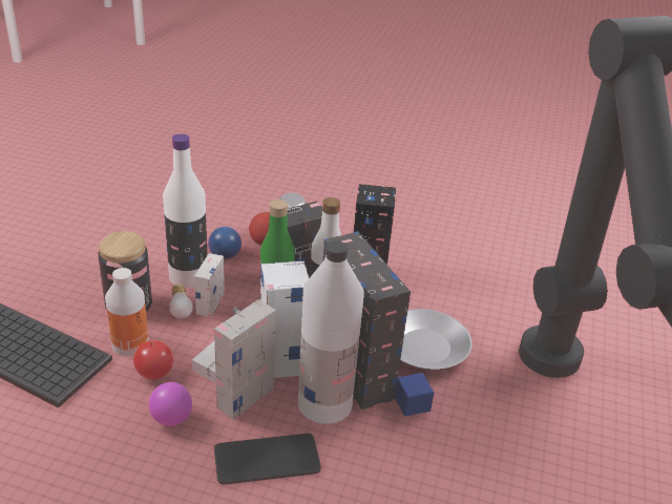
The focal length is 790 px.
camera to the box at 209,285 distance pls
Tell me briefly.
About 4.6 ft.
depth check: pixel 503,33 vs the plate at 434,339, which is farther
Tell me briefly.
My answer is pixel 503,33.
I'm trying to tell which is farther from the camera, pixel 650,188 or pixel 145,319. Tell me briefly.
Looks like pixel 145,319.
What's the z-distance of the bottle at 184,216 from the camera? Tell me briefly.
I'd estimate 4.6 ft.
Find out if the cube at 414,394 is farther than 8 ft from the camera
no
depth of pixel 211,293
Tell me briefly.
Estimated at 4.6 ft.
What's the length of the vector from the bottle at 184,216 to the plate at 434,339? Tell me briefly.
Just about 1.6 ft.
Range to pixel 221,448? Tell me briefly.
Depth: 3.9 ft.
